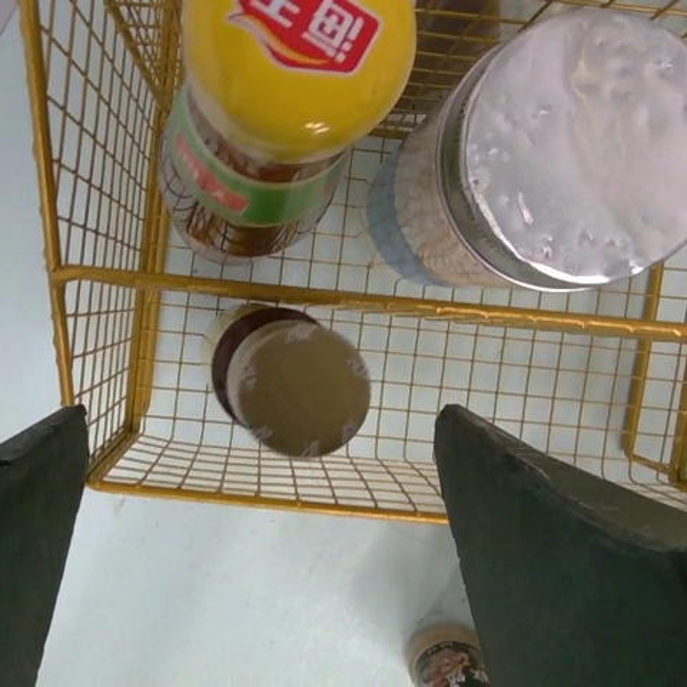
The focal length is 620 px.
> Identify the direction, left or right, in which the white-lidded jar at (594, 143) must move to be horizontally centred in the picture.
left
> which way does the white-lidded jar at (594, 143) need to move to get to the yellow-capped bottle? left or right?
left
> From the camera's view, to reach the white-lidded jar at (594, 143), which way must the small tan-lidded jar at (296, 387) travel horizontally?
right
